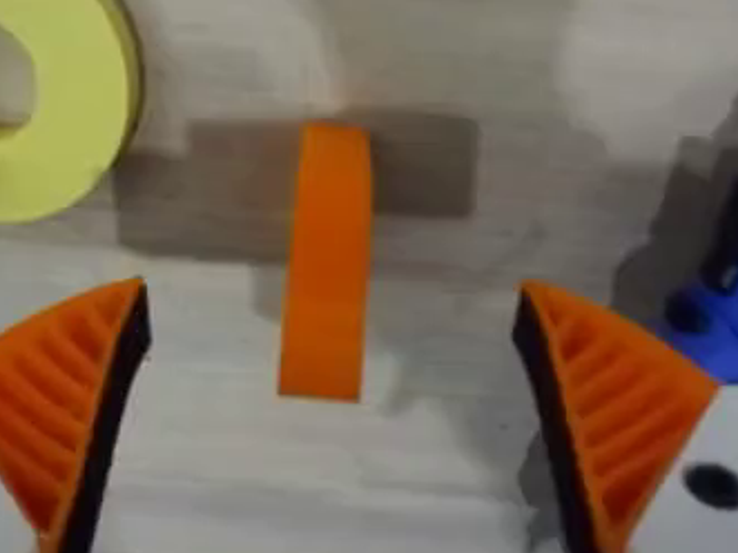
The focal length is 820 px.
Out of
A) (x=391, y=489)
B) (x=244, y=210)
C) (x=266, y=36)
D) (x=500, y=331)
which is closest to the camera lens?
(x=266, y=36)

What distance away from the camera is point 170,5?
0.773 ft

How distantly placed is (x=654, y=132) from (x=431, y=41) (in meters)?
0.076

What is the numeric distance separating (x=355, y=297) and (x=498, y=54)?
0.096m

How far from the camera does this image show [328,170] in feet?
0.720

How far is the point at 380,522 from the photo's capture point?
1.077 ft

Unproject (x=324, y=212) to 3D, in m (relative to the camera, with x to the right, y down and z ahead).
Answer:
(-0.012, -0.016, 0.208)

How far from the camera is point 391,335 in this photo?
28.9 cm

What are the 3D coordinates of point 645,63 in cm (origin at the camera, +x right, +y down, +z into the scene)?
(8.2, -6.4, 25.0)

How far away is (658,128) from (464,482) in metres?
0.150

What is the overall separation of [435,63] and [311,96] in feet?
0.128

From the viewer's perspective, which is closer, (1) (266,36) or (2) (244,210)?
(1) (266,36)

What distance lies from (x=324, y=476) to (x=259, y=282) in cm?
8.7

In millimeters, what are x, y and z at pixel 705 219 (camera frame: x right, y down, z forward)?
(109, -19, 274)

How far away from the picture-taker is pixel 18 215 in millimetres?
246

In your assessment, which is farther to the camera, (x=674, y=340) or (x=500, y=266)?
(x=500, y=266)

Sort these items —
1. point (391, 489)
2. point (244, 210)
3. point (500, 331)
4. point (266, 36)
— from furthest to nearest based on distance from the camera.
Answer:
point (391, 489) > point (500, 331) > point (244, 210) > point (266, 36)

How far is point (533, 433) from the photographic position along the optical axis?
311mm

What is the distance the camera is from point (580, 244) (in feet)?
0.906

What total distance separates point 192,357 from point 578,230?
0.460ft

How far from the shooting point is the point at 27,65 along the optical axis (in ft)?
0.785

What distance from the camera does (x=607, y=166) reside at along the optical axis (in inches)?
10.40

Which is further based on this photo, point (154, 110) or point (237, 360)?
point (237, 360)
